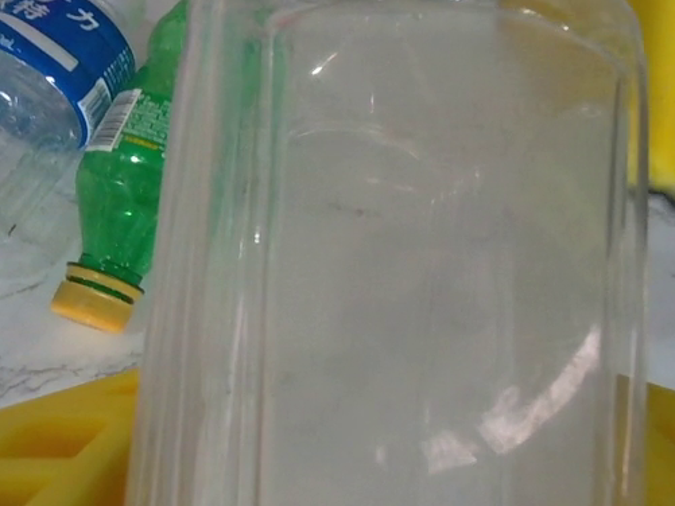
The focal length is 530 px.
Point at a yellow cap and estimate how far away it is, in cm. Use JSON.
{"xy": [101, 310], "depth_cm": 20.7}
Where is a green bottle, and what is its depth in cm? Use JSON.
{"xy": [119, 172], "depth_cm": 21.2}
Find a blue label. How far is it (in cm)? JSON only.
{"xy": [42, 23], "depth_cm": 21.3}
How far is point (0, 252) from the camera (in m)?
0.227
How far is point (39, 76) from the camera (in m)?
0.207
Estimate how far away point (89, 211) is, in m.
0.216
